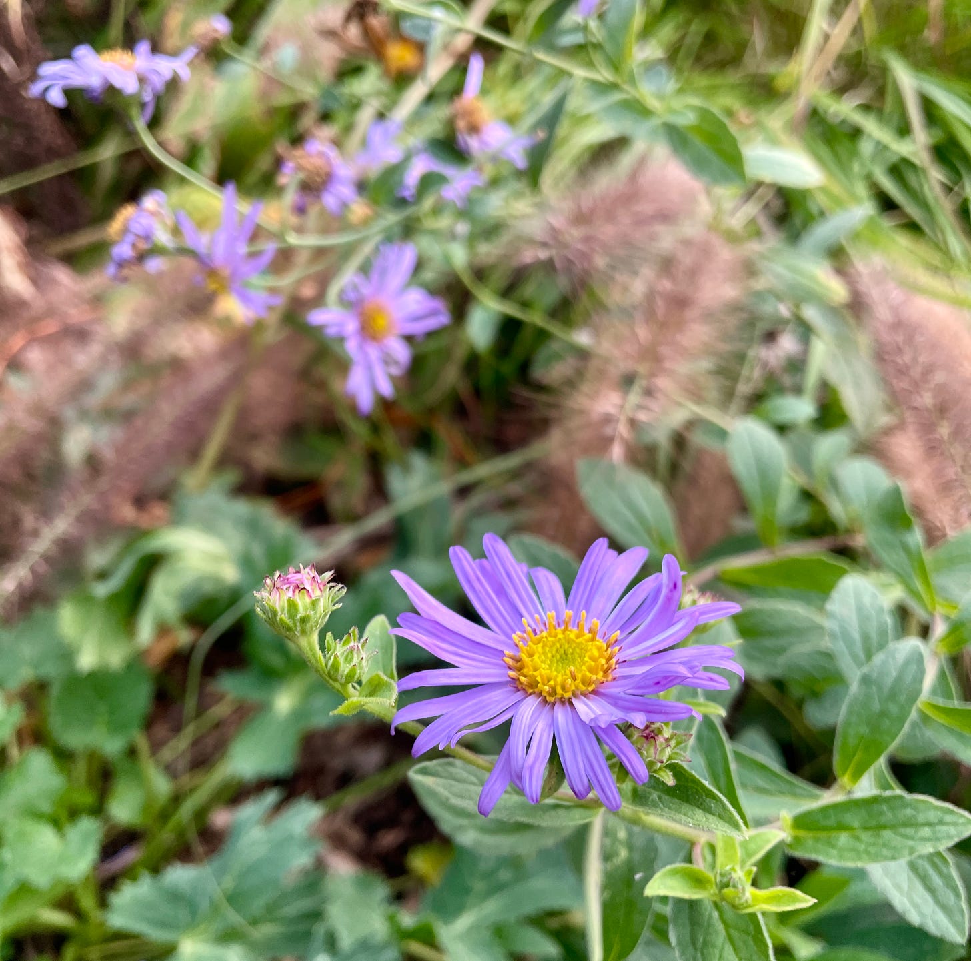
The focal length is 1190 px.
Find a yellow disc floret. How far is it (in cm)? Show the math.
Pixel: (561, 657)
Opposite edges: (506, 663), (617, 652)
Span in pixels = sqrt((617 - 506)^2 + (663 - 652)^2) = 112 px
Actual span ≈ 1.4 cm
Distance from the camera = focal length * actual span / span in pixels = 1190 * 1.4 / 112 = 14.9 cm
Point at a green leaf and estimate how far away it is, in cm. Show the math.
Pixel: (505, 818)
Opposite edges: (412, 786), (567, 834)
Span in pixels = sqrt((567 - 412)^2 + (834 - 786)^2) = 162 px
Actual span ≈ 2.1 cm
Distance from the camera = focal length * actual span / span in pixels = 1190 * 2.1 / 162 = 15.4 cm
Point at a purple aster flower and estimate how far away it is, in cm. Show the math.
Pixel: (558, 665)
Opposite edges: (398, 686), (727, 648)
Span in pixels = sqrt((727 - 398)^2 + (686 - 648)^2) = 331 px
Actual span ≈ 4.0 cm
Distance from the camera = focal length * actual span / span in pixels = 1190 * 4.0 / 331 = 14.4 cm
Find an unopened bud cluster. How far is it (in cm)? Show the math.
Pixel: (307, 620)
Opposite edges: (275, 574), (358, 682)
Span in pixels = sqrt((358 - 275)^2 + (682 - 574)^2) = 136 px
Actual span ≈ 1.6 cm
Distance from the camera = focal length * actual span / span in pixels = 1190 * 1.6 / 136 = 14.0 cm
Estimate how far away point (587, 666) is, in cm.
14.6
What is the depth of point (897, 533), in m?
0.196
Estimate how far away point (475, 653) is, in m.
0.150
